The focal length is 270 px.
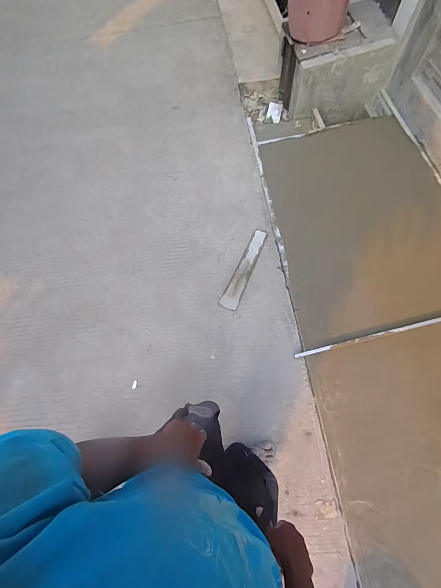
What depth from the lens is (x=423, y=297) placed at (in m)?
1.441

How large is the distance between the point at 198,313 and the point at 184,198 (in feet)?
2.597

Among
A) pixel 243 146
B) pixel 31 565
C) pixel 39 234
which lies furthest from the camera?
pixel 243 146

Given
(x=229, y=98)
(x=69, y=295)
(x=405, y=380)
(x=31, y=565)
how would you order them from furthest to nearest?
(x=229, y=98), (x=69, y=295), (x=405, y=380), (x=31, y=565)

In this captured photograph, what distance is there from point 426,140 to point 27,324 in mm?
2600

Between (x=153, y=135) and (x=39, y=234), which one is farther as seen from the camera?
(x=153, y=135)

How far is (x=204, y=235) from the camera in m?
1.625

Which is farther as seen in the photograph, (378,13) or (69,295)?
(378,13)

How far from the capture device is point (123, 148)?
1965 mm

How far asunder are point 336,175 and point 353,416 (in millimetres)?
1447

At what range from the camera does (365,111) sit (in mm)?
2016

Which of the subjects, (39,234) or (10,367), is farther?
(39,234)

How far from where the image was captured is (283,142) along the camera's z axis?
1858 mm

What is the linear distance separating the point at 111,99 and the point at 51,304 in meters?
1.738

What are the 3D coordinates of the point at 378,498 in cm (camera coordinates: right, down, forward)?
(66.8, 86.5, 114.9)

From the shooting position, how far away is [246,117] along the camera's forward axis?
6.763 feet

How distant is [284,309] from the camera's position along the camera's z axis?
144.4 cm

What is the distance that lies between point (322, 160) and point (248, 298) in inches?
43.15

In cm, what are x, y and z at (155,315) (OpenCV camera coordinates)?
(-34.8, 11.7, 145.9)

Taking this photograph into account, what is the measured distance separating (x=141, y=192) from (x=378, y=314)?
1.648 m

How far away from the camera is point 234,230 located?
5.342ft

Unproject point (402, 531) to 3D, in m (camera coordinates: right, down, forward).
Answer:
(0.734, 0.954, 1.095)

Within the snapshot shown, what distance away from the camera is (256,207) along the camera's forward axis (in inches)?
66.32
